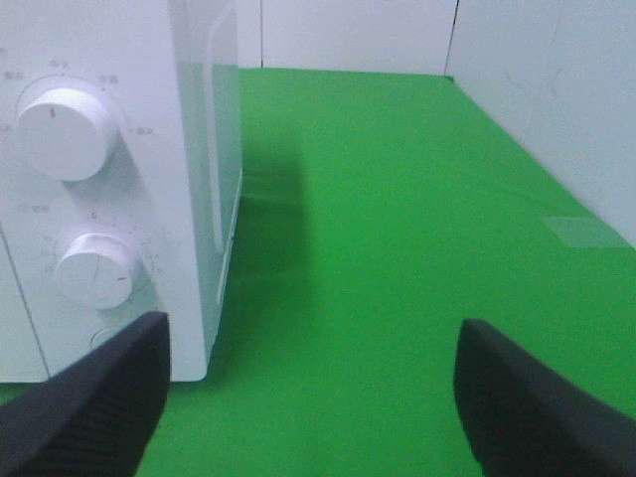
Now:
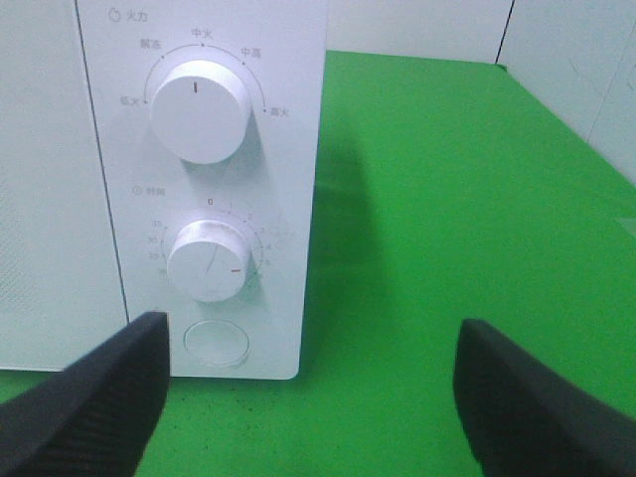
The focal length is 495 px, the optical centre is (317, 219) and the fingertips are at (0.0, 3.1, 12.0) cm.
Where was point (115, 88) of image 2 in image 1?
out of view
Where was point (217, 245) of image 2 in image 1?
[99, 256]
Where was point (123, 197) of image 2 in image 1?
[11, 215]
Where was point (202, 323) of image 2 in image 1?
[106, 329]
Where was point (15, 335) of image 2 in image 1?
out of view
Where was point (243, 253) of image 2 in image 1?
[128, 262]
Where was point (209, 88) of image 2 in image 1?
[65, 113]
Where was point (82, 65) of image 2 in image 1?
out of view
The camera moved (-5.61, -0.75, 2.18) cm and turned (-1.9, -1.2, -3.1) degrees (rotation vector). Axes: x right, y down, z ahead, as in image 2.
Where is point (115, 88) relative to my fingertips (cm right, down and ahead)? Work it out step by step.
Match in image 1: out of view, so can't triangulate
Depth: about 20.4 cm
Right of the camera: about -8.2 cm
Down from the camera: about -5.3 cm
From the fingertips = (right, down, depth) - fingertips = (-8.2, -5.3, 20.4) - (0.0, 3.1, 12.0) = (-8.2, -8.4, 8.4) cm
Is that point where the fingertips would close? no
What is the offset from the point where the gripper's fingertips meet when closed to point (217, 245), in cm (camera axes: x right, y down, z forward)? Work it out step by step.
Match in image 1: (99, 256)
Lens distortion: small
Without the rotation = (99, 256) rotated by (1.9, 1.2, 3.1) degrees = (110, 228)
Shift in x = 110 - 217 = -107 px
Pixels from centre = 110 - 317 = -207 px
Depth = (focal length * move right - pixels from centre * move ahead) / shift = (495 * (-5.61) - (-207) * 2.18) / (-107) = (-2776.95 - (-451.26)) / (-107) = -2325.69 / (-107) = 21.7 cm
Right of the camera = (x - centre x) * depth / focal length = (217 - 317) * 21.7 / 495 = -4.4 cm
Down from the camera = (y - centre y) * depth / focal length = (245 - 219) * 21.7 / 495 = 1.1 cm
From the fingertips = (right, down, depth) - fingertips = (-4.4, 1.1, 21.7) - (0.0, 3.1, 12.0) = (-4.4, -2.0, 9.7) cm
Is that point where the fingertips would close? no
